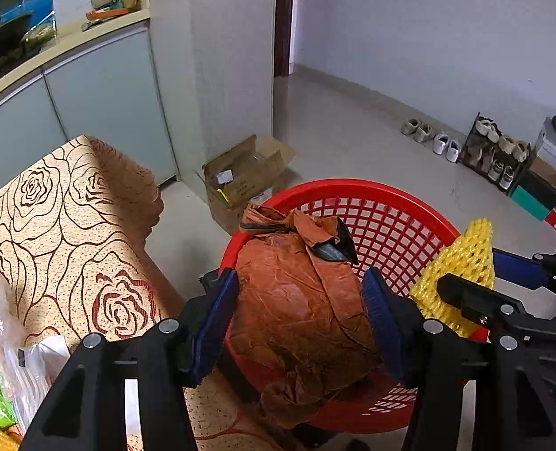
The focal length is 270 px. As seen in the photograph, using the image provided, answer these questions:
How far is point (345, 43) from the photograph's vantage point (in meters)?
1.593

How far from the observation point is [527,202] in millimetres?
1075

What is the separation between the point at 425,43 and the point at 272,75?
3.705 feet

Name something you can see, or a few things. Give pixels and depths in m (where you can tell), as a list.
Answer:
- red mesh basket (343, 186)
- rose-patterned table (68, 223): 0.197 m
- open cardboard box (245, 173): 0.902 m
- crumpled orange-brown paper bag (299, 311): 0.101 m

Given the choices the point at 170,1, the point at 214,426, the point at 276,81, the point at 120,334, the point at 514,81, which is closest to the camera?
the point at 214,426

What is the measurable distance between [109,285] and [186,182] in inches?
42.38

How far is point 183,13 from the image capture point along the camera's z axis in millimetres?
514

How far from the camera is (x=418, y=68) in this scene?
4.435 ft

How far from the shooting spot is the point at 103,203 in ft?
0.700

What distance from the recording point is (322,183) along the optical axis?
237 millimetres

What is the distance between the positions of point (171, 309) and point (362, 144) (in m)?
1.431

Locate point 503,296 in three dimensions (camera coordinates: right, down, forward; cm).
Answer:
(10.6, 3.7, 9.4)

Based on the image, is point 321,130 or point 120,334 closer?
point 120,334

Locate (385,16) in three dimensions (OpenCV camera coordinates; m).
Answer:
(0.662, -1.323, 1.251)

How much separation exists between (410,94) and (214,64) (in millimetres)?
1424

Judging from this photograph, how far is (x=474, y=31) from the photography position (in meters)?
0.923

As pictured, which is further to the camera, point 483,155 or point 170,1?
point 483,155

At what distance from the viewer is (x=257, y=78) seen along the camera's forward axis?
82.2 cm
